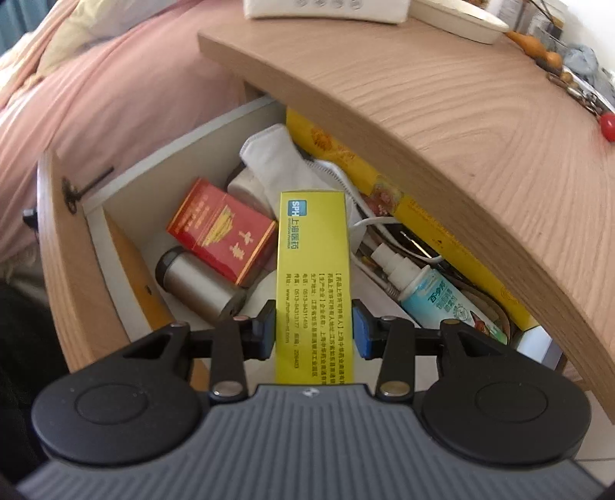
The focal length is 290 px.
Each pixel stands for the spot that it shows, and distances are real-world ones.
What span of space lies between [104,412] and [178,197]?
0.717 ft

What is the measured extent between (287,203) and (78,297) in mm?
130

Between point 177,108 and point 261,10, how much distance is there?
16.4 centimetres

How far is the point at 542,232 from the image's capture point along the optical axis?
0.089m

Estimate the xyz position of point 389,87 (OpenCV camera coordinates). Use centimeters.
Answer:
(3.9, -7.8, 12.9)

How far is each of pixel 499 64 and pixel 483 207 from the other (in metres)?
0.195

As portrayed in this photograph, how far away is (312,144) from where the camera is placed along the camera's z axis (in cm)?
23.1

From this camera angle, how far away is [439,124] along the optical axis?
116mm

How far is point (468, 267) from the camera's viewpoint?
0.194m

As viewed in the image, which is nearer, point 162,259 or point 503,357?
point 503,357

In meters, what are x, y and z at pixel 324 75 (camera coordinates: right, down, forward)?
(0.006, -0.086, 0.133)

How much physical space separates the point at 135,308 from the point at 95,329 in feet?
0.147

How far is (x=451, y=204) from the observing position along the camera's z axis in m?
0.108

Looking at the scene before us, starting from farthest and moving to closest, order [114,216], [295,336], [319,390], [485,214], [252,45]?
[114,216] → [252,45] → [295,336] → [485,214] → [319,390]

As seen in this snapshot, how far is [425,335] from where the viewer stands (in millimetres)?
87

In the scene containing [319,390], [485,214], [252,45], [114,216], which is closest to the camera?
[319,390]

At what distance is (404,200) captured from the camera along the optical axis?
205mm

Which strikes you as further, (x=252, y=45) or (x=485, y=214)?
(x=252, y=45)

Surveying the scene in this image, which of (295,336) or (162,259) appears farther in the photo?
(162,259)

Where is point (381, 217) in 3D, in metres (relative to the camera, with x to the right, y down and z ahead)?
(0.053, -0.017, 0.219)

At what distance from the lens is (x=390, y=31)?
180 millimetres

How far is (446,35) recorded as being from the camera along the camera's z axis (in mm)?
197

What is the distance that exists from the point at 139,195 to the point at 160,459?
21.3 centimetres
